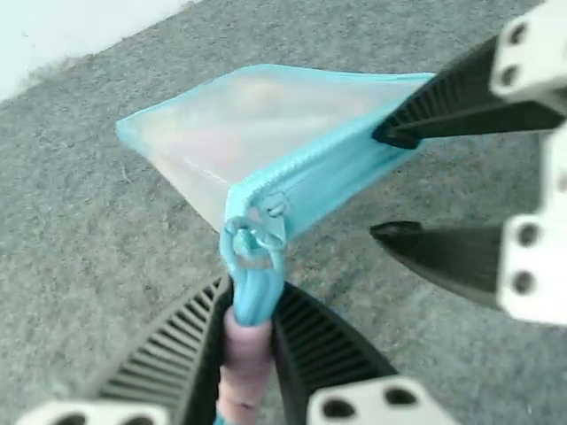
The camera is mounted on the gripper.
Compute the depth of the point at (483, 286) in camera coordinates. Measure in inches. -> I'd say 3.9 in.
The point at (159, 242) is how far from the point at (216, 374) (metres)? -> ~0.132 m
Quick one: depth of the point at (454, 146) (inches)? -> The depth is 8.3 in.
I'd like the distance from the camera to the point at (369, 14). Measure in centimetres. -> About 24.8 cm.
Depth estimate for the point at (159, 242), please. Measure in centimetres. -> About 21.7 cm.
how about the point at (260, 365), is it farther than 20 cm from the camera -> No
